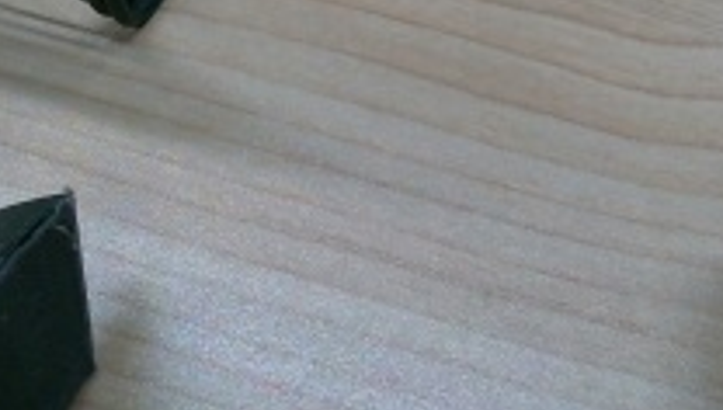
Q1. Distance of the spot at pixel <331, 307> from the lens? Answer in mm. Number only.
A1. 99

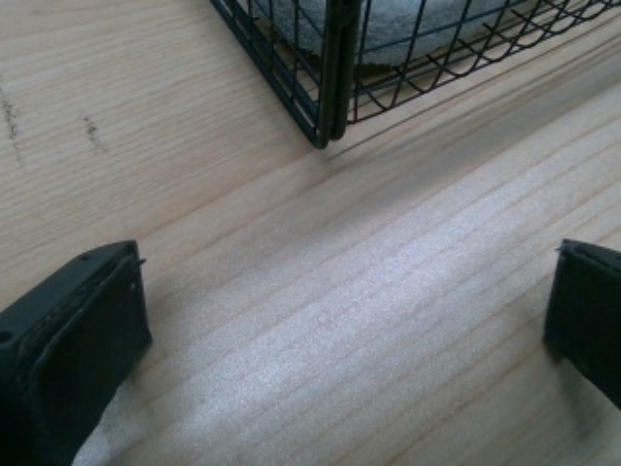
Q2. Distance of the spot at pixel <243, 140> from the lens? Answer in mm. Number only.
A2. 124

